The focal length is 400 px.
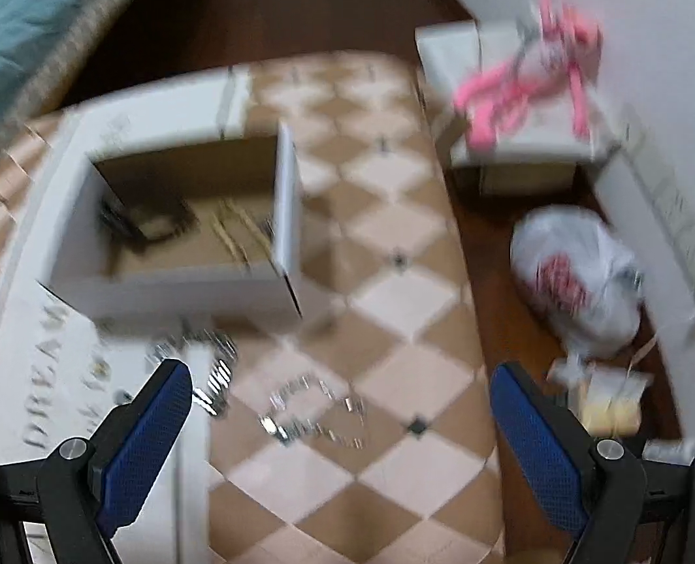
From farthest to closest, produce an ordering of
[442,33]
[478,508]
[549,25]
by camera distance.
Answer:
[442,33] > [549,25] > [478,508]

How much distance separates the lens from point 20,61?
439 mm

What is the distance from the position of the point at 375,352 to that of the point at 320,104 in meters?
0.258

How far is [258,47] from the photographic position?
3.925ft

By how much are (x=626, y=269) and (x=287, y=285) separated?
60.5 centimetres

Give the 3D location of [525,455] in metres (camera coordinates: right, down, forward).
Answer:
(0.043, 0.043, 0.086)

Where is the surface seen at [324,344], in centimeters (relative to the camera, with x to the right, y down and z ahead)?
(-1.5, 4.2, 27.1)

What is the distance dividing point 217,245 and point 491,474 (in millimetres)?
261

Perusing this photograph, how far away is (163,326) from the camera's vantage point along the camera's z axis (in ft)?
0.918

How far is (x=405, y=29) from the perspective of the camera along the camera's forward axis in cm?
122.2

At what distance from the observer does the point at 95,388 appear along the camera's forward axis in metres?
0.257

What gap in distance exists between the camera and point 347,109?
37.4 centimetres

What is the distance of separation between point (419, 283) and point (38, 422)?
1.073 feet

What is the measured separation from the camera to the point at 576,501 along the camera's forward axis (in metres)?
0.061

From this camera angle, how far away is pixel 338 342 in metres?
0.271

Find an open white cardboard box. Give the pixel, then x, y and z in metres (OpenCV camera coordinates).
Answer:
[186,290], at (-0.098, 0.006, 0.233)

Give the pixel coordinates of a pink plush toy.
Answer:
(526, 84)

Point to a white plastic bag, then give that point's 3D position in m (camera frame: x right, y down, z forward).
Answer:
(581, 280), at (0.366, 0.003, 0.555)

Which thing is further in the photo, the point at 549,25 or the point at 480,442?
the point at 549,25

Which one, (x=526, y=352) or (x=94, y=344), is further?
(x=526, y=352)

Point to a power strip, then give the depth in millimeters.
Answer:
[682, 228], 501 millimeters
